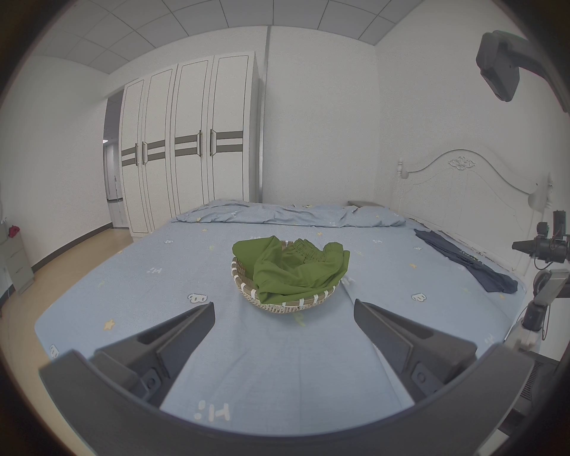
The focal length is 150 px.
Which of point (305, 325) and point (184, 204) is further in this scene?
point (184, 204)

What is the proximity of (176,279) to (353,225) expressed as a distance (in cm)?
94.1

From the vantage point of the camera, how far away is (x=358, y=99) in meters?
1.508

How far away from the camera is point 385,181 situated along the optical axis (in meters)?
1.657

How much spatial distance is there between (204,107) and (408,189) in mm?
2079

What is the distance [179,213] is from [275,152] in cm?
127.3

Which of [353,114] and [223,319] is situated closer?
[223,319]

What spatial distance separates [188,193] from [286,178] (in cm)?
112.4

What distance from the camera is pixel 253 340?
0.245m

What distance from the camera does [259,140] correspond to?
166.2 cm

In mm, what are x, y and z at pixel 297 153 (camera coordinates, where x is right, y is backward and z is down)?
(157, -1747, -904)

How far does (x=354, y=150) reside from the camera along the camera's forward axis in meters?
1.755

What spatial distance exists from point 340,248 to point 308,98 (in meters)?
1.991

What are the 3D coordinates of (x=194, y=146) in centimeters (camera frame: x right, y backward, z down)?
(-83.2, -119.8, -75.8)

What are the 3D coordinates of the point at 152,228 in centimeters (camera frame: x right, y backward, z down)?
(-153.3, -144.0, -0.4)

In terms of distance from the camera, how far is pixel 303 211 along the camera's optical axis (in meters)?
0.976

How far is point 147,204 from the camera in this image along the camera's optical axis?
1.341m

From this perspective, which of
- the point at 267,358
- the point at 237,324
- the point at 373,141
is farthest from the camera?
the point at 373,141

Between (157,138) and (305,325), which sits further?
(157,138)

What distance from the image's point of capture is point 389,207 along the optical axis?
5.101 feet

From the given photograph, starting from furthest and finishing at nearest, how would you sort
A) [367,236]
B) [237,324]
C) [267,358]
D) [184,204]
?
[184,204] > [367,236] > [237,324] > [267,358]

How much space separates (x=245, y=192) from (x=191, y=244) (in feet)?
2.848

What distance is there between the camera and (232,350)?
222 millimetres
